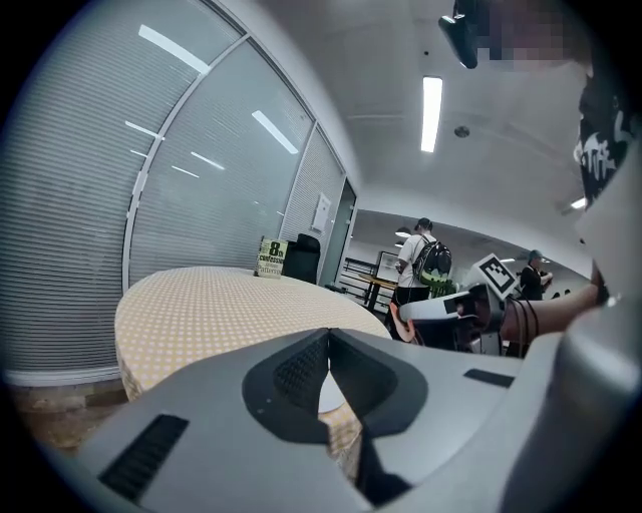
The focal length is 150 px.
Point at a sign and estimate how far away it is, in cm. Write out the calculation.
Position in the image: (271, 258)
Endpoints: (258, 256), (284, 261)
Apparent size = √((284 - 258)² + (261 - 256)²) = 26 px
Physical size ≈ 15.9 cm
Distance from the camera = focal length × physical size / apparent size = 150 × 15.9 / 26 = 91.7 cm
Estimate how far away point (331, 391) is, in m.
0.22
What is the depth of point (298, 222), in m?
1.57
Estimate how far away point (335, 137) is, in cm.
174.7
